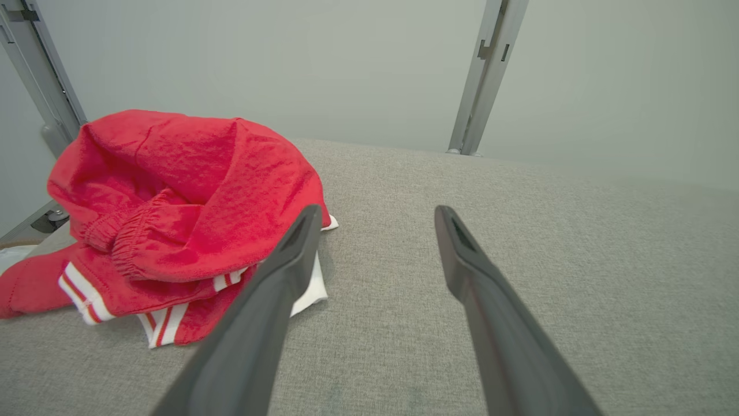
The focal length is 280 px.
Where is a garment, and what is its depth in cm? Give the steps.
Location: (173, 196)
Edges: (150, 347), (195, 117)
Size in pixels = √((195 - 150)² + (347 - 117)²) = 234 px
Actual size ≈ 15.9 cm
Depth = focal length · actual size / size in pixels = 280 · 15.9 / 234 = 19.0 cm
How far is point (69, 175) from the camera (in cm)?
17.8
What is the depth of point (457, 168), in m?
0.396
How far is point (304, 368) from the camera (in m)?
0.179
